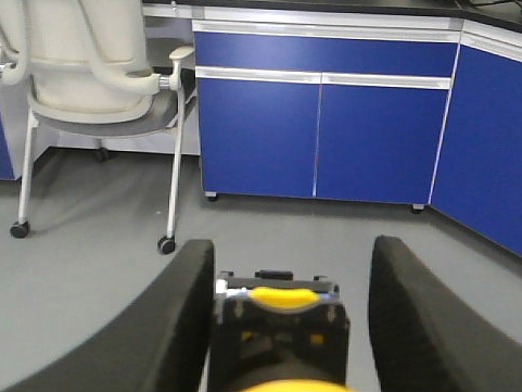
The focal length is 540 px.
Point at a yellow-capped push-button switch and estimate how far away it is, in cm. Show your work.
Position in the image: (277, 298)
Edge pixels: (249, 296), (317, 300)
Size in the image = √((317 - 249)² + (300 - 296)²) = 68 px
Physical size ≈ 1.3 cm
Distance = focal length × physical size / size in the image = 540 × 1.3 / 68 = 10.3 cm
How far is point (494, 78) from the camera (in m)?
1.530
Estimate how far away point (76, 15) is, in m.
1.370
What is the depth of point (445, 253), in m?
1.745
